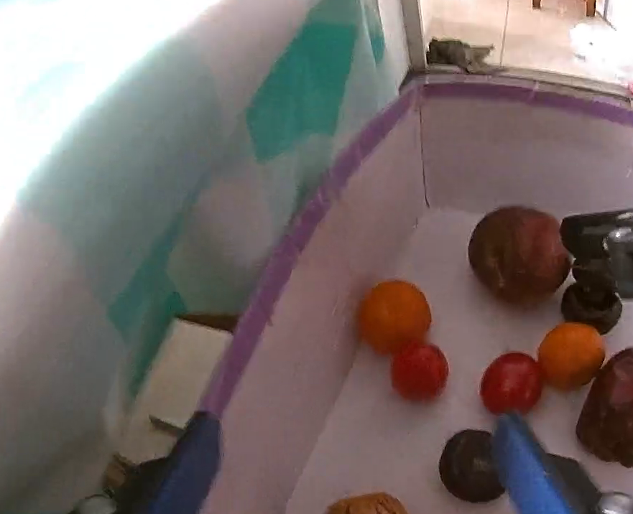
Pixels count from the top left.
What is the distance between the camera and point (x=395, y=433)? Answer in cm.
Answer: That's 24.6 centimetres.
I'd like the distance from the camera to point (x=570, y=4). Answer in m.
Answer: That's 1.596 metres.
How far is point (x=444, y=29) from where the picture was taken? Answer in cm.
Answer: Point (x=444, y=29) sits about 156.4 centimetres away.
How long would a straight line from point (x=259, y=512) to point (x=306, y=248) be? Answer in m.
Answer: 0.142 metres
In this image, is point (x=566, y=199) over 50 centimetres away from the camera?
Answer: No.
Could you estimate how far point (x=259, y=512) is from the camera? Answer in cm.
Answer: It's about 20.5 centimetres away.
